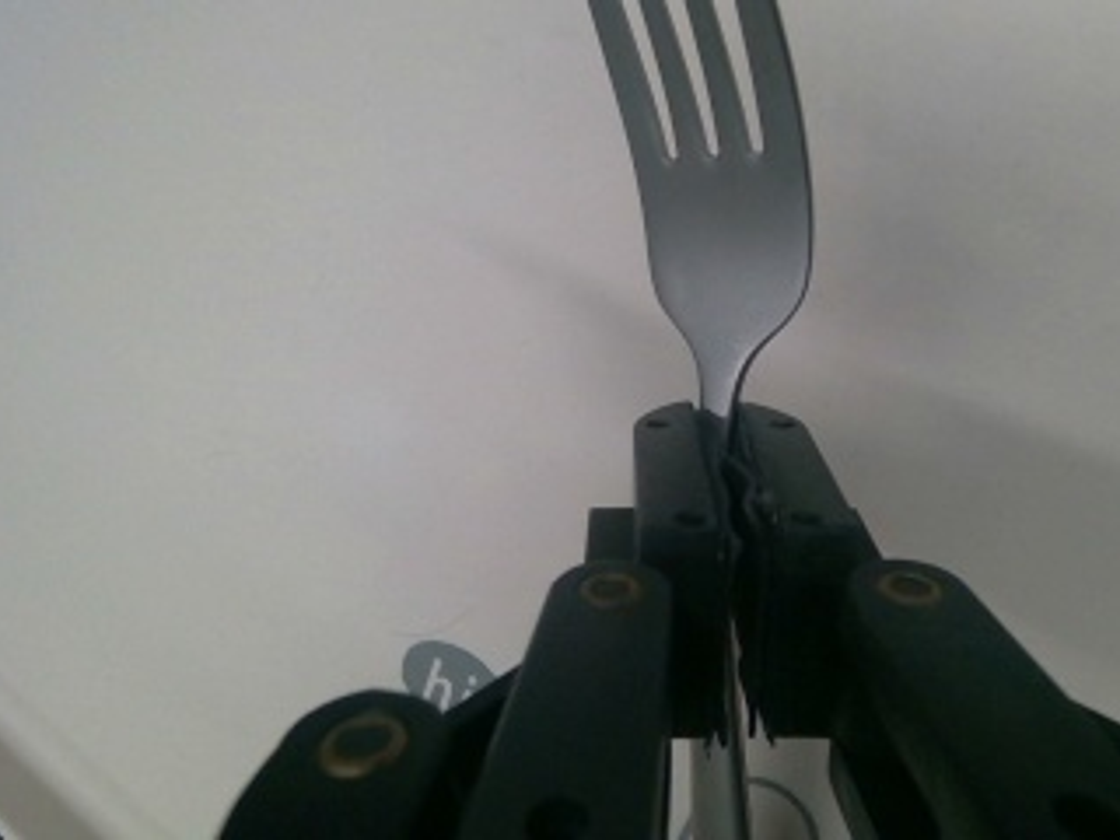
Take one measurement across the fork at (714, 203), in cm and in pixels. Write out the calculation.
Actual size ≈ 2.1 cm
Edges: (646, 219), (807, 183)
Size in the image = √((807 − 646)² + (219 − 183)²) = 165 px
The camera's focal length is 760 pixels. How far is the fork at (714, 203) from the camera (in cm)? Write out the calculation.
Depth = focal length × actual size ÷ size in the image = 760 × 2.1 ÷ 165 = 9.7 cm
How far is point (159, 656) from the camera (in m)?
0.182
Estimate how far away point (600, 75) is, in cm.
15.9
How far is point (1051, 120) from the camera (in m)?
0.133
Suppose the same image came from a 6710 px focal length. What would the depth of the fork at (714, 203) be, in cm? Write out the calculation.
Depth = focal length × actual size ÷ size in the image = 6710 × 2.1 ÷ 165 = 85.4 cm
